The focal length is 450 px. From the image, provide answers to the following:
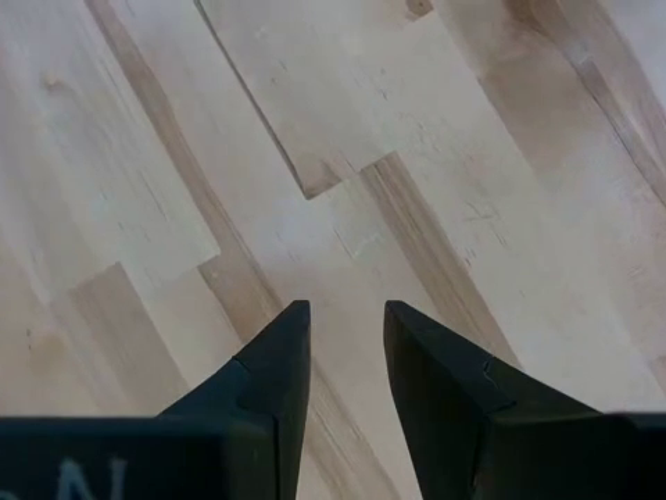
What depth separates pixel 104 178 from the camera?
20.2 cm

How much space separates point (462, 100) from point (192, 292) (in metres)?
0.143

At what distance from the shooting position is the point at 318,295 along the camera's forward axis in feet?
0.645

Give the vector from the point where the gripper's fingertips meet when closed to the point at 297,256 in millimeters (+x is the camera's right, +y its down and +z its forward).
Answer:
(-21, -16, 87)

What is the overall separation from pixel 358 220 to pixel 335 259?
0.019 meters

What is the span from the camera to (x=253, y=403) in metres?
0.060

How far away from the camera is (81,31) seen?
0.202 meters

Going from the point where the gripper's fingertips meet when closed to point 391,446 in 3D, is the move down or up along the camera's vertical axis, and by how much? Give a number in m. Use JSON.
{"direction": "down", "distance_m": 0.066}

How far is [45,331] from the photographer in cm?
20.3

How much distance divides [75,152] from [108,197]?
2.7 cm

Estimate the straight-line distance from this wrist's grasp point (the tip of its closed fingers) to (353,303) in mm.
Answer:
86

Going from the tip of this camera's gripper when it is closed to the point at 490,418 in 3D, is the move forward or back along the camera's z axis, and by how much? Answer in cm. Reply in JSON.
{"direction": "back", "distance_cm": 4.8}

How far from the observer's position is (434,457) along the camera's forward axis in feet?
0.263

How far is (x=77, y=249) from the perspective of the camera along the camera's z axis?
202 mm

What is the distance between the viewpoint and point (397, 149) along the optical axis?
19.5 centimetres

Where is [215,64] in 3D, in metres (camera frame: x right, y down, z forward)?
(-0.052, -0.082, 0.199)

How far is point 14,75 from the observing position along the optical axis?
0.669ft

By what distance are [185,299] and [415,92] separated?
13.5cm

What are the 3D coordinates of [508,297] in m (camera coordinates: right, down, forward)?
(0.073, 0.020, 0.192)

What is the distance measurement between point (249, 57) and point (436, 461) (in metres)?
0.179

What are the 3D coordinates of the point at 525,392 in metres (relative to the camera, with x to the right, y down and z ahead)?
(0.028, 0.021, 0.067)

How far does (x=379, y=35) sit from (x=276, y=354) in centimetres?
16.5
